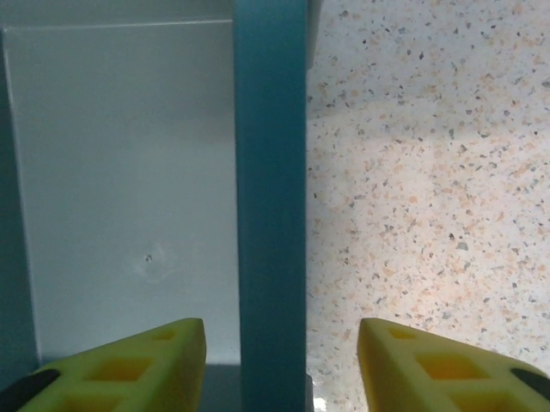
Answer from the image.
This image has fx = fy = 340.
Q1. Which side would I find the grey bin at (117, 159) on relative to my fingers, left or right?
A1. left

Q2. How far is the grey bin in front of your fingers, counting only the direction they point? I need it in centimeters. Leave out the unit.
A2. 8.9

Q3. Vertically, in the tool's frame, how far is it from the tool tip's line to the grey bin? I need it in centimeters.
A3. up 2.2

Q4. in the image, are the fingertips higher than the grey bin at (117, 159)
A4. no

